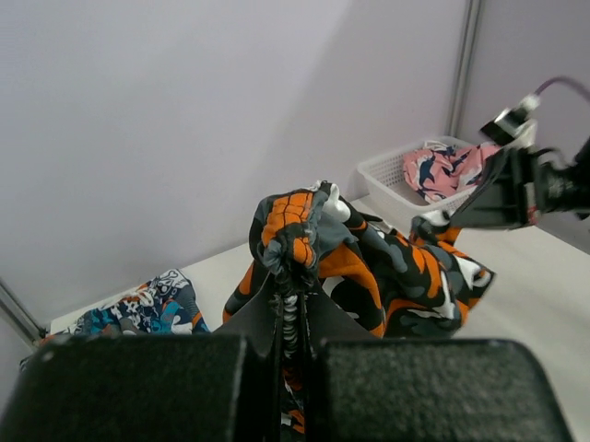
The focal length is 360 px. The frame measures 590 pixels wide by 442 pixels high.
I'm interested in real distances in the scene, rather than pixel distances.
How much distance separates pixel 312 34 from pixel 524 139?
46.8 cm

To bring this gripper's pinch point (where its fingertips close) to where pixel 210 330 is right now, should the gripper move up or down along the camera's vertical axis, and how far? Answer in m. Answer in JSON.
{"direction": "down", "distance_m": 0.200}

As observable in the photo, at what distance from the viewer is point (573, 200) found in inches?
16.85

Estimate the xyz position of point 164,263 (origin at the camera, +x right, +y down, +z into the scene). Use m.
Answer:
(-0.318, 0.100, 0.851)

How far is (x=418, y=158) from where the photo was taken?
39.50 inches

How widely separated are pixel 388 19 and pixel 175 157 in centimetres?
55.3

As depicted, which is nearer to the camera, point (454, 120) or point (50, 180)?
point (50, 180)

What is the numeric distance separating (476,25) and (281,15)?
0.536 m

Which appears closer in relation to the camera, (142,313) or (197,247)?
(142,313)

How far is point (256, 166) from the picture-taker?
83.2cm

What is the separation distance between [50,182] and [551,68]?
1052 mm

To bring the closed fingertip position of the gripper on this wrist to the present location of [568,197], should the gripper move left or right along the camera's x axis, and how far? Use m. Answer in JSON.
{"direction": "right", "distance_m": 0.322}

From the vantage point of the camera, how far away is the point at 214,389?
0.033 meters

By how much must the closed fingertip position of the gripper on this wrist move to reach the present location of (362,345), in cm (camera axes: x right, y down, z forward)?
(0.8, -0.6, -11.5)

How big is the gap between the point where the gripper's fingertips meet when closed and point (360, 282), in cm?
3.6

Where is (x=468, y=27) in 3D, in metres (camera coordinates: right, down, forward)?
(0.428, -0.490, 0.905)

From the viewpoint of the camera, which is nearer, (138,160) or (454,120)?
(138,160)

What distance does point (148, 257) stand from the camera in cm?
82.1

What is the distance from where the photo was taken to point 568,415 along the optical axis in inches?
21.32

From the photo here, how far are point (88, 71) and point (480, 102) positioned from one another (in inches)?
36.57

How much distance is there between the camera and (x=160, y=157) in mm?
714

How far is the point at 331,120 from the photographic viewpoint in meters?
0.865

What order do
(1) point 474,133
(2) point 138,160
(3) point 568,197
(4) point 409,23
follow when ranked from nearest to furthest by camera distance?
(3) point 568,197, (2) point 138,160, (4) point 409,23, (1) point 474,133

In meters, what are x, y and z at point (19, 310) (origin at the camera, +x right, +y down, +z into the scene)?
(-0.574, 0.185, 0.733)

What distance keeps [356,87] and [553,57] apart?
42.7 cm

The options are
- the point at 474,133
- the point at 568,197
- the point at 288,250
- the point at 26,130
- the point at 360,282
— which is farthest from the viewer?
the point at 474,133

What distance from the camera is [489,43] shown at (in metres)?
0.896
